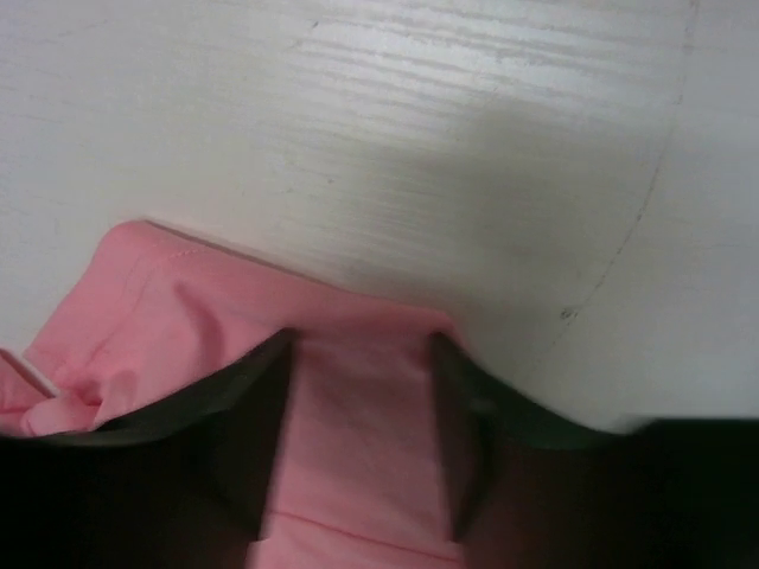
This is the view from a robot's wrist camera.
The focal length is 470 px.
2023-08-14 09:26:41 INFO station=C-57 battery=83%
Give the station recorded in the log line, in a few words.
C-57
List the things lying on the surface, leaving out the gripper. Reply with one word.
Cloth
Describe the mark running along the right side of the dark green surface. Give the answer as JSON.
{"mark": "a thin, dark, curving line", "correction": "the surface is whitish, not dark green"}
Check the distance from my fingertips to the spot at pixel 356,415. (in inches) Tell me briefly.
I estimate 1.3 inches.
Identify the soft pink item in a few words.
a piece of cloth
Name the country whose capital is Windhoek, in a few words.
Namibia
